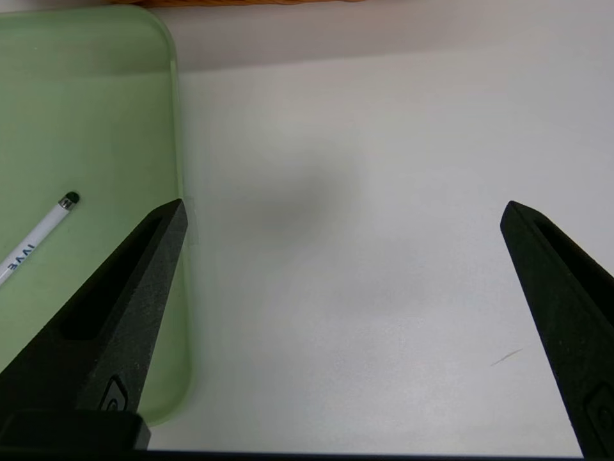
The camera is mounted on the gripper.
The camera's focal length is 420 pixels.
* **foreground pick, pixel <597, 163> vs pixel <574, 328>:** Pixel <574, 328>.
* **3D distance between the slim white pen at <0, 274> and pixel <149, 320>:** 23.5 centimeters.
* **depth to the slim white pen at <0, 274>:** 26.2 centimeters.
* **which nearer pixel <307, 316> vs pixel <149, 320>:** Pixel <149, 320>.
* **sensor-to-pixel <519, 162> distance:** 27.9 centimeters.
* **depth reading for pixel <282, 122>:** 28.0 centimeters.
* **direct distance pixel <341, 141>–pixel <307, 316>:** 11.8 centimeters.
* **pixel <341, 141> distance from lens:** 27.9 centimeters.
